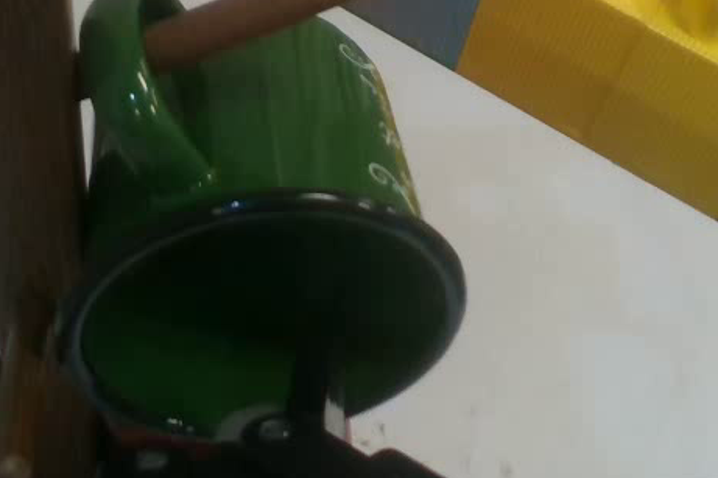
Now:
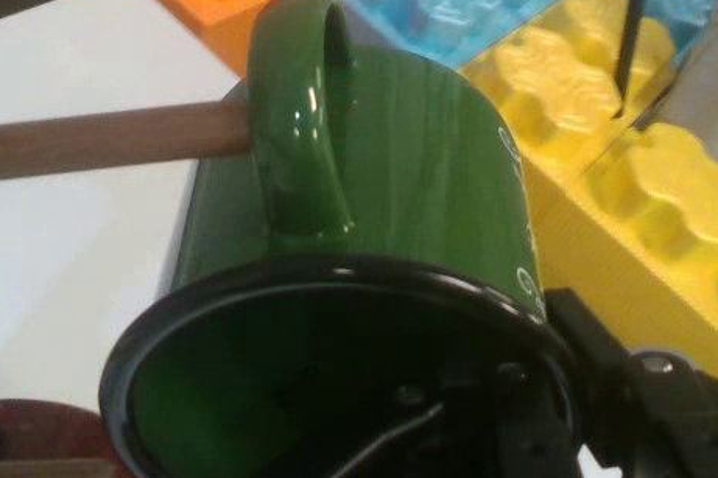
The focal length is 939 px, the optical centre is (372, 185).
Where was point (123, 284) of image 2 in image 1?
hidden
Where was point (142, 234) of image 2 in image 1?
hidden
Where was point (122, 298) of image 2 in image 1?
hidden
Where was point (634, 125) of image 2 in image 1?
out of view
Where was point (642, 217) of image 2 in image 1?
out of view
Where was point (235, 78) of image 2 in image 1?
out of view
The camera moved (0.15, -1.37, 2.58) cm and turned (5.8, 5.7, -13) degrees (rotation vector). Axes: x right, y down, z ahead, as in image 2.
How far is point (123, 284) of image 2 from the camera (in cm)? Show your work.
In image 1: hidden, so can't triangulate
Depth ≈ 47.5 cm
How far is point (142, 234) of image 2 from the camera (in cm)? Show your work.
In image 1: hidden, so can't triangulate
Depth ≈ 49.7 cm
